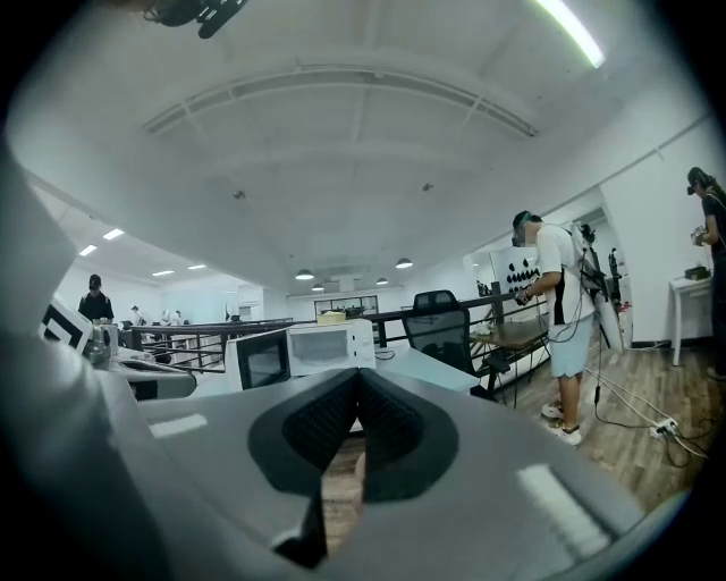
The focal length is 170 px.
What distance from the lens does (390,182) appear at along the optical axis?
316.1 cm

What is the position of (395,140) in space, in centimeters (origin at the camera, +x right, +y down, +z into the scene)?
(55.2, -233.5, 225.7)

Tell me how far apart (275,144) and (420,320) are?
3126 mm

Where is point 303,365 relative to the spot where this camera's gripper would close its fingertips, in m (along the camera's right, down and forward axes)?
(-0.298, 0.374, 0.735)

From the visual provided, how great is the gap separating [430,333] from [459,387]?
2.491 feet

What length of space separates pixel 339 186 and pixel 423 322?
3080 millimetres

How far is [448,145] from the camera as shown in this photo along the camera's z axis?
2304 mm

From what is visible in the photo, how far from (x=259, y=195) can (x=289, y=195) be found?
2.029ft

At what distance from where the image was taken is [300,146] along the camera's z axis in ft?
7.223

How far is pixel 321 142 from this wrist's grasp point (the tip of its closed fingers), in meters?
3.160

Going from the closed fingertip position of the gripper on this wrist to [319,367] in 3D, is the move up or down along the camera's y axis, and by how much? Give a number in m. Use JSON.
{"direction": "down", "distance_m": 0.379}

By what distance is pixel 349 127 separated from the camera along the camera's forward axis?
201.7 centimetres

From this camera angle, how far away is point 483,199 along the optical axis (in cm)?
286.8

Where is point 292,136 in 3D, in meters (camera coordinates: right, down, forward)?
(-1.031, -2.232, 2.004)

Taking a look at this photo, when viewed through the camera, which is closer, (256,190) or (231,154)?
(231,154)

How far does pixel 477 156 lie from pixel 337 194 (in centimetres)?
290.1

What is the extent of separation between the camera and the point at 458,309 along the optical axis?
1254 millimetres

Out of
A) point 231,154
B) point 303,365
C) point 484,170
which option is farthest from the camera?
point 484,170

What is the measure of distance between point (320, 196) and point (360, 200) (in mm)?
874

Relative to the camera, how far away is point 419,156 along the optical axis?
2561 mm

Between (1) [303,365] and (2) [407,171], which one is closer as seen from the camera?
(1) [303,365]

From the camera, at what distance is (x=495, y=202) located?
2.651 meters

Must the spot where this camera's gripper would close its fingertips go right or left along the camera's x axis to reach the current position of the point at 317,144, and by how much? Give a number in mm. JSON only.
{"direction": "left", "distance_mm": 682}

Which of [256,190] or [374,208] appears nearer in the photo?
[256,190]

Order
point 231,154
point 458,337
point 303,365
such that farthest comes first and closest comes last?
1. point 231,154
2. point 458,337
3. point 303,365

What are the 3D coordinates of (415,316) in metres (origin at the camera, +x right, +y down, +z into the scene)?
(0.438, 0.244, 1.331)

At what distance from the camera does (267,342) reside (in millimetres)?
622
